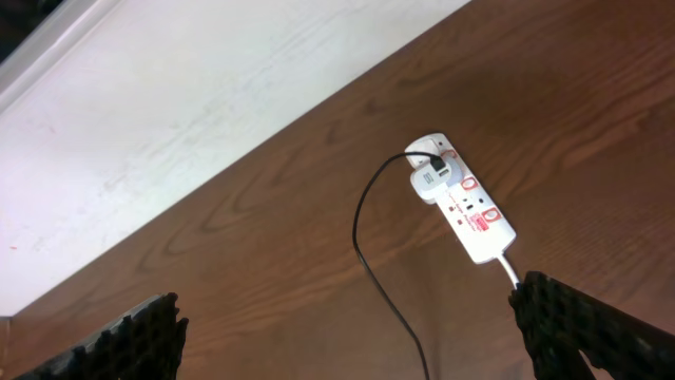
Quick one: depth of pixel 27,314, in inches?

Roughly 35.5 in from the viewpoint.

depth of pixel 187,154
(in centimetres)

Its depth is about 68.1 cm.

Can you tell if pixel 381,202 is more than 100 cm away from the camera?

no

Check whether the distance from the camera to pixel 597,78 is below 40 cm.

no

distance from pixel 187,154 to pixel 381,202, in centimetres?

Around 39.9 cm, point to point.

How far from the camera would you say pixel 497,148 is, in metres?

0.513 m from the camera.

